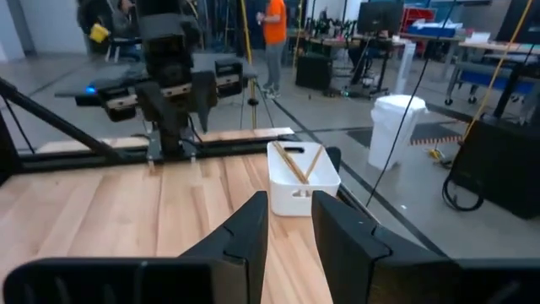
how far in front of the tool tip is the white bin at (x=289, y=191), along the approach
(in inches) 14.6
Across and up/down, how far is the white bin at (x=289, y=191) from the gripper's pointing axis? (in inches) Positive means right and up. [1.2, -7.7]
